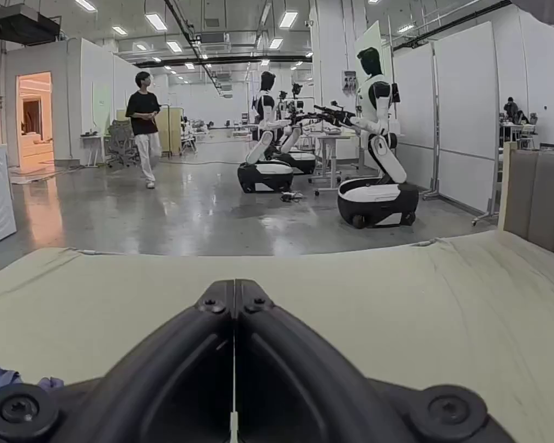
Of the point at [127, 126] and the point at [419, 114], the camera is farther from the point at [127, 126].
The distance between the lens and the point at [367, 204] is 2.55 meters.
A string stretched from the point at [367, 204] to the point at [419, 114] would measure 1.78 meters.
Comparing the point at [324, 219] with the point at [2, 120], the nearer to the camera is the point at [324, 219].
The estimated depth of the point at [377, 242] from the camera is 2.39 meters.
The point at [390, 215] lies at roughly 2.58 meters from the camera.
